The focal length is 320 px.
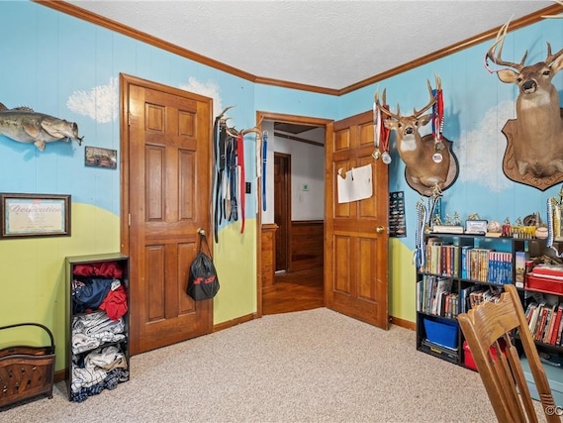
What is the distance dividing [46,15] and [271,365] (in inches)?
115

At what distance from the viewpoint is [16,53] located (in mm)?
2120

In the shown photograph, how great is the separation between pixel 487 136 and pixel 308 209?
13.0 feet

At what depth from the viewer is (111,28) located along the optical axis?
2.50 m

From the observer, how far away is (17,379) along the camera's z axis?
1.95 m

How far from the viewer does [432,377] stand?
2.22 meters

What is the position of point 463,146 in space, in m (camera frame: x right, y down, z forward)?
(1.58, -0.57, 2.73)

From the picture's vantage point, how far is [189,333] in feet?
9.61

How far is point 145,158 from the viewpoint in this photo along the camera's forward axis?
267cm

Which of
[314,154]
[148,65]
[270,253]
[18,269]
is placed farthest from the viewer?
[314,154]

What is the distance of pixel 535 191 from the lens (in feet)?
7.56

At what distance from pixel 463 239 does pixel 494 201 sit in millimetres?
381

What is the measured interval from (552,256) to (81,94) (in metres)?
3.52

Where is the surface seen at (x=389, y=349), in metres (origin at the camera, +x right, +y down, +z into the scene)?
(0.92, 1.17, 2.69)

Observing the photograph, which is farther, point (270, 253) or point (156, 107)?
point (270, 253)

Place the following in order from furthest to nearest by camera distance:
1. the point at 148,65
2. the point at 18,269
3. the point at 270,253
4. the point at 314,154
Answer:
1. the point at 314,154
2. the point at 270,253
3. the point at 148,65
4. the point at 18,269

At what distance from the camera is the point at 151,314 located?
2.72 meters

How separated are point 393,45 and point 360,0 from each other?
743 mm

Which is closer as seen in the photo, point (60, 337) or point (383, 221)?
point (60, 337)

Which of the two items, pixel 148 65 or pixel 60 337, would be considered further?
pixel 148 65

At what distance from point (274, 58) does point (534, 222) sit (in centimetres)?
255

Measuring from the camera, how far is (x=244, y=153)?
3.35 m

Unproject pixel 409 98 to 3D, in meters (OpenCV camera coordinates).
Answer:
(1.28, -1.13, 3.17)
